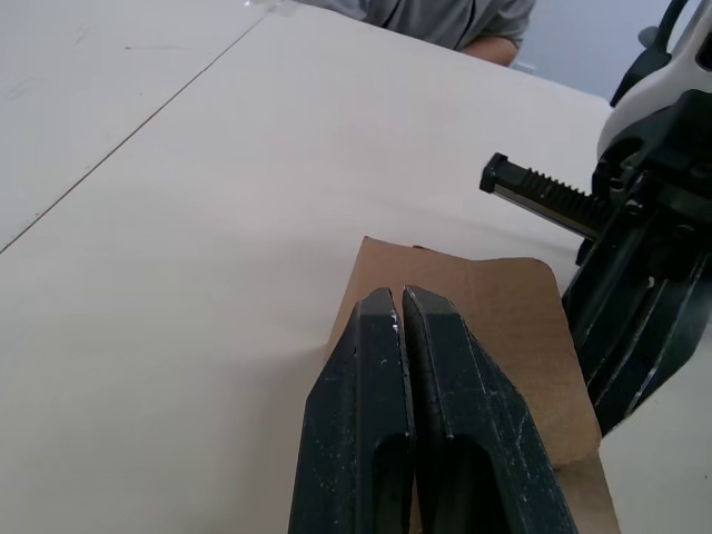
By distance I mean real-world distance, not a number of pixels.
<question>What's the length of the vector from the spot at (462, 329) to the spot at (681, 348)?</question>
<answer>6.4 centimeters</answer>
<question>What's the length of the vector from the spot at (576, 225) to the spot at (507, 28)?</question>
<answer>99.1 centimeters</answer>
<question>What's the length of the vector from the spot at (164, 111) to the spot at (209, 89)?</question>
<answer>5.3 centimeters</answer>
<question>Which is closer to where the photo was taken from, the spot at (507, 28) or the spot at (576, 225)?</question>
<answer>the spot at (576, 225)</answer>
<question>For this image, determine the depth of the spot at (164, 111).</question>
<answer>31.2 centimeters</answer>
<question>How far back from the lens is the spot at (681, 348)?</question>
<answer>10.0 centimeters</answer>
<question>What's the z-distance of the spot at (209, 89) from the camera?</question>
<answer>35.0 centimeters</answer>
